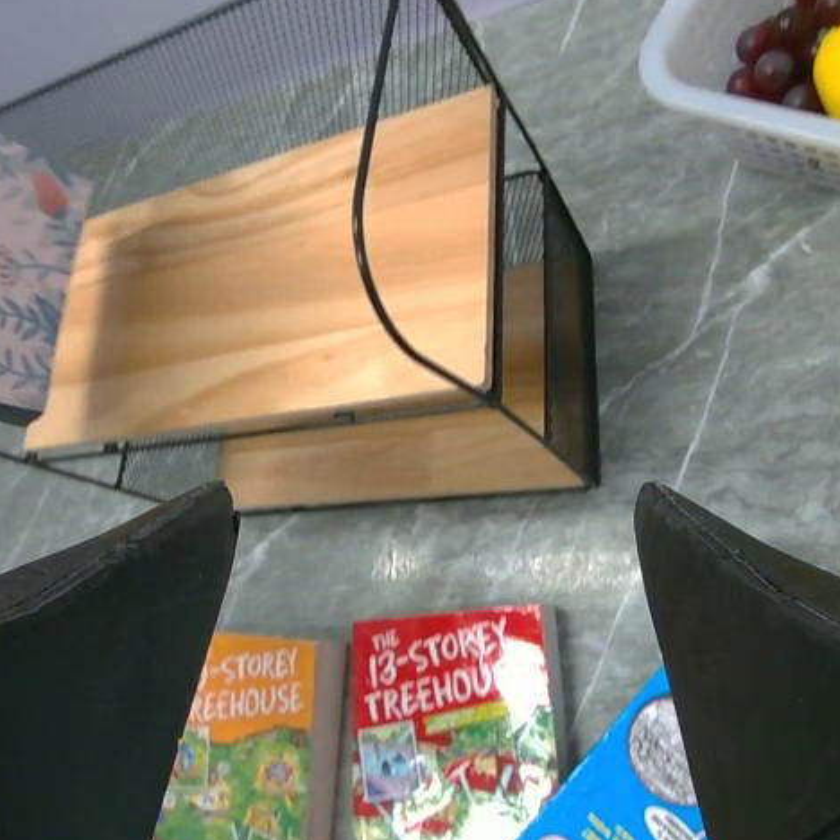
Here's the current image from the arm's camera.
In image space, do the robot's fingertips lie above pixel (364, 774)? Yes.
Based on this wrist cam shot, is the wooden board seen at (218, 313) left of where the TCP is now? yes
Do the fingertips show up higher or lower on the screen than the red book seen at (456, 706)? In the camera image, the fingertips appear higher than the red book seen at (456, 706).
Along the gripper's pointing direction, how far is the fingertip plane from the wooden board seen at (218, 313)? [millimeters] 188 mm more.
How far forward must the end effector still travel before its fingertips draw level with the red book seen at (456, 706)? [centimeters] The red book seen at (456, 706): 4.7 cm.
